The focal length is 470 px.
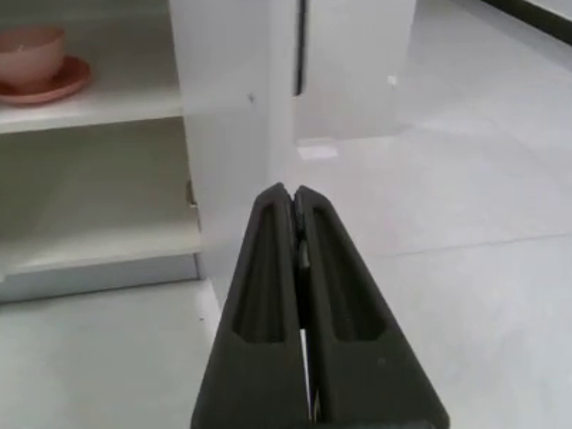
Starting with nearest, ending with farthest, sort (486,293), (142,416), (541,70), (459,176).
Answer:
(142,416) → (486,293) → (459,176) → (541,70)

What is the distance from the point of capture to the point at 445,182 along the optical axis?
121.3 centimetres

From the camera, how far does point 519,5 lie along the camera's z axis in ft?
7.18

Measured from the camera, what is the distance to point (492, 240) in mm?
1062

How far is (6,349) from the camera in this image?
825 mm

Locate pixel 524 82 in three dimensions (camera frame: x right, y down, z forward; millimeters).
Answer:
(795, -444, 1622)

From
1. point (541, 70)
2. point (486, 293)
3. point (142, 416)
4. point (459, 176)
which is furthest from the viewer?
point (541, 70)

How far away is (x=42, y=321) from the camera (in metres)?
0.87

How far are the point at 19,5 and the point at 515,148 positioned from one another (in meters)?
1.28

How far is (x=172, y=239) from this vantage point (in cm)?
87.4

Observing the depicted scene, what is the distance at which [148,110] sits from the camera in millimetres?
694

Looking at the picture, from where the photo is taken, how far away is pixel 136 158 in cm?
103.6

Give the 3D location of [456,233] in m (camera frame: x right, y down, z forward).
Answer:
(0.381, 0.044, 1.079)

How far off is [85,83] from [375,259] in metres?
0.65

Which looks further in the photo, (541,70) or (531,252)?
(541,70)

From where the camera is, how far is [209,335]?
0.85 meters

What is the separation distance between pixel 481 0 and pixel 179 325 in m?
2.13

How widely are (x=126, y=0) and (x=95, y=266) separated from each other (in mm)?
585

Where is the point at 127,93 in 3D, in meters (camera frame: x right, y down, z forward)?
(-0.248, -0.189, 0.724)

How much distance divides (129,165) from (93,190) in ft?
0.32

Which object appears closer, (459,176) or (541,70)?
(459,176)

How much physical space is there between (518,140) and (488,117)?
0.13 m

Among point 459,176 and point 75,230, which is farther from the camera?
point 459,176
